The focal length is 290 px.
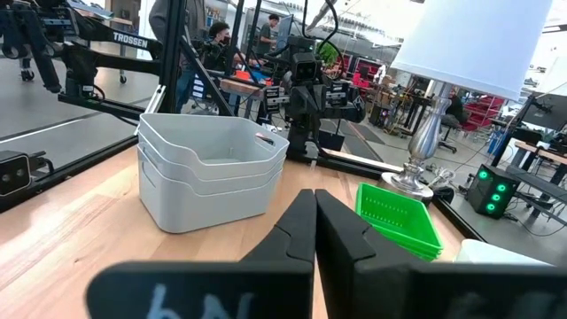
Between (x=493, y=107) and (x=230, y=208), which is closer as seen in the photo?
(x=230, y=208)

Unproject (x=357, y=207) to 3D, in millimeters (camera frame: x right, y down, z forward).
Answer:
(110, 74, 417)

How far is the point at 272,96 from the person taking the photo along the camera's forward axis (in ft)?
2.517

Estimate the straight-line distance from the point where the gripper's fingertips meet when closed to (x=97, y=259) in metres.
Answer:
0.301

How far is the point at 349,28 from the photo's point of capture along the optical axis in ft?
15.310

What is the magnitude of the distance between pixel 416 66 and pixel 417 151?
206mm

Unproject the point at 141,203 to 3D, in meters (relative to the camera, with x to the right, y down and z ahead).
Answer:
(-0.208, 0.068, 0.417)

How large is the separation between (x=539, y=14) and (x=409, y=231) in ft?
1.439

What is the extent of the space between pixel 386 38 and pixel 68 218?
5.180 m

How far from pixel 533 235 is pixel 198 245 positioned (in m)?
3.842

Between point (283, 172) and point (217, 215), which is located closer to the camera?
point (217, 215)

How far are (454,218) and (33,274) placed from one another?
28.02 inches

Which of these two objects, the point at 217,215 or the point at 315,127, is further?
the point at 315,127

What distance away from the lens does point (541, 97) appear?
3480mm

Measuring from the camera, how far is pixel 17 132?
2.343 metres

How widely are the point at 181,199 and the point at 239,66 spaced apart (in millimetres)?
2114

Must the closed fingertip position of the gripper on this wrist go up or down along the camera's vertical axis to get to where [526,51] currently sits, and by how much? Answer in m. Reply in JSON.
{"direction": "up", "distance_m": 0.208}

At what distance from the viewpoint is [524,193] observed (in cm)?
326.8

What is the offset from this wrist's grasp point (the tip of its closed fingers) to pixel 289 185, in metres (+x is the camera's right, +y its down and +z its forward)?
(0.004, 0.041, 0.491)

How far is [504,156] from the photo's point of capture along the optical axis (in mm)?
3924

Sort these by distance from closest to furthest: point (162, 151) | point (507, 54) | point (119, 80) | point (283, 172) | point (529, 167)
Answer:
point (162, 151) → point (507, 54) → point (283, 172) → point (529, 167) → point (119, 80)

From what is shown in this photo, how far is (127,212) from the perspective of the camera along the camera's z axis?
0.390 meters

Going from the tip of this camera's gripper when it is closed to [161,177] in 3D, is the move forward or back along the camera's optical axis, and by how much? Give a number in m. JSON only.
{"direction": "forward", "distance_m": 0.237}

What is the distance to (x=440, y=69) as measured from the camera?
52.2 cm

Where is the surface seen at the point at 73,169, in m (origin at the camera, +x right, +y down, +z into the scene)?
(-0.337, 0.020, 0.452)

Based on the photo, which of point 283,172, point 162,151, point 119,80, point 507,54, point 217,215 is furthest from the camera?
point 119,80

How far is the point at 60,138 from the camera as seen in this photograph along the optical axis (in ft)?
7.949
